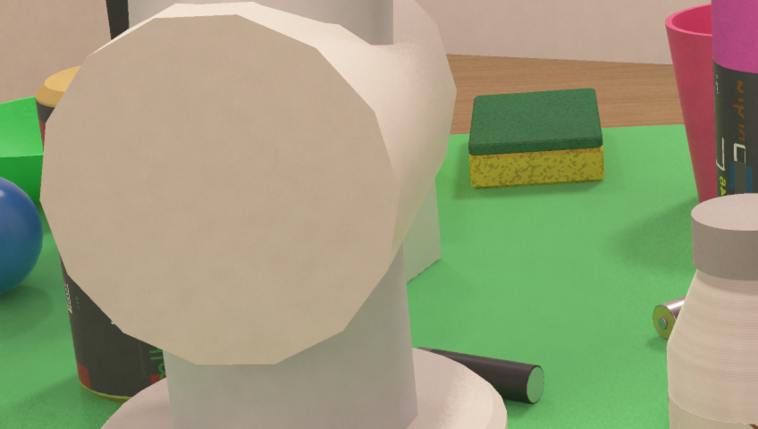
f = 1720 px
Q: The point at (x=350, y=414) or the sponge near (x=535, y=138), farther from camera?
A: Probably the sponge near (x=535, y=138).
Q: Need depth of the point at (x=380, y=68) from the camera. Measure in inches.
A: Approximately 18.8 inches.
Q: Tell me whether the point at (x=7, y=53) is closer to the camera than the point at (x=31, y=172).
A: No.
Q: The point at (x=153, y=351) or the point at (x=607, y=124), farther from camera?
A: Looks like the point at (x=607, y=124).
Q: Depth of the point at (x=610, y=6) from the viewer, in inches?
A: I'd say 175.5 inches.
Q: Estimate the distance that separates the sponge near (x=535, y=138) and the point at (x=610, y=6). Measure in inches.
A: Around 144.1 inches, point to point.
